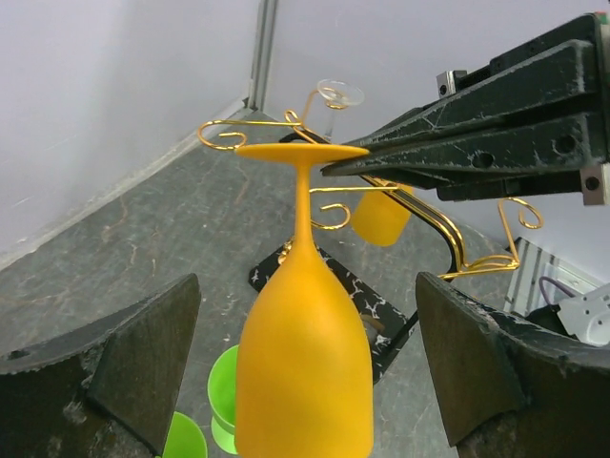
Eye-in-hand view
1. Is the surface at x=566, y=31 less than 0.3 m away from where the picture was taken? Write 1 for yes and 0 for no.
1
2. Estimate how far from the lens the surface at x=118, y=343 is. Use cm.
8.5 cm from the camera.
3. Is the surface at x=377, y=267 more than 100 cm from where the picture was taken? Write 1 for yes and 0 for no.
0
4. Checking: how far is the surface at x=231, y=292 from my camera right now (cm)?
Around 60.4 cm.
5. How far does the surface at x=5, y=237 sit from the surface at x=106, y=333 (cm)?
Around 59.3 cm, point to point.
